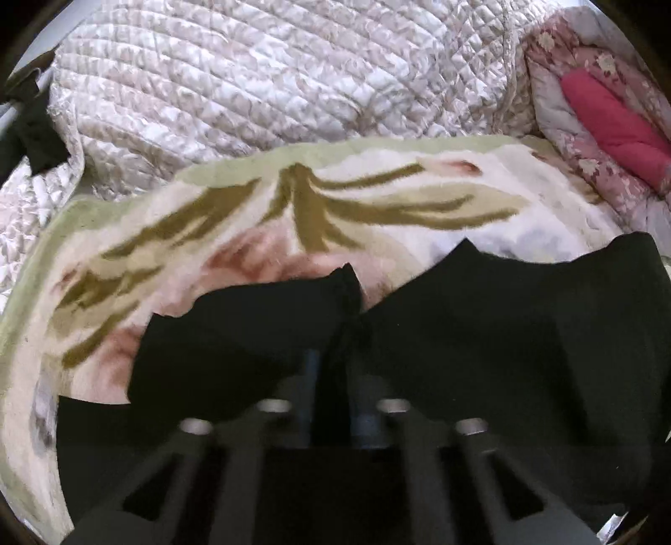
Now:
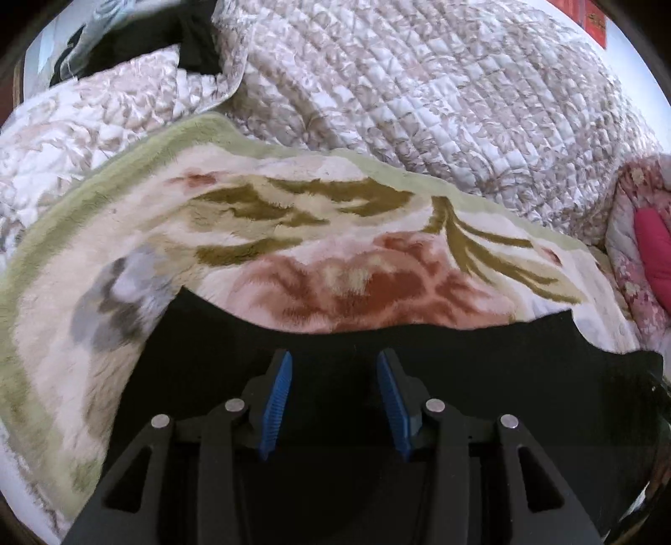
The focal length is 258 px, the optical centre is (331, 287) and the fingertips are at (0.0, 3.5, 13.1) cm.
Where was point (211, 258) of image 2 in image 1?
[73, 360]
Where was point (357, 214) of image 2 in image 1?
[194, 239]
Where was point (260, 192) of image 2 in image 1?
[98, 273]
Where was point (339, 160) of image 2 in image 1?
[169, 190]
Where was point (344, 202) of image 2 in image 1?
[178, 233]
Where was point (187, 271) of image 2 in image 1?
[60, 380]
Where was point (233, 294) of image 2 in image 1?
[95, 384]
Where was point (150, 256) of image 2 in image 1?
[45, 375]
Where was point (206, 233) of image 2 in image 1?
[67, 338]
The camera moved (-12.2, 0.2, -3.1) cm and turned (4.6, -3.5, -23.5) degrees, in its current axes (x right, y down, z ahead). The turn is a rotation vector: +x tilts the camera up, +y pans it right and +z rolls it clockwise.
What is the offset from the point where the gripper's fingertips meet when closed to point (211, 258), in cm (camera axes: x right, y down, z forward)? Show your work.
Match in image 1: (73, 360)
Lens distortion: too large to triangulate
Estimated depth ~ 15.9 cm
Right of the camera ~ -8.0 cm
Down from the camera ~ -1.9 cm
Offset = (right, down, depth) - fingertips = (-8.0, -1.9, 15.9) - (0.0, 3.5, 13.1) = (-8.0, -5.4, 2.8) cm
Is that point where the fingertips would close? no
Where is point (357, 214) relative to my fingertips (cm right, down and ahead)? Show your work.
Match in image 1: (194, 239)
Lens distortion: too large to triangulate
Estimated depth ~ 26.5 cm
Right of the camera ~ 2.8 cm
Down from the camera ~ -7.8 cm
Offset = (right, down, depth) - fingertips = (2.8, -7.8, 26.5) - (0.0, 3.5, 13.1) = (2.8, -11.3, 13.4) cm
Is that point where the fingertips would close? no
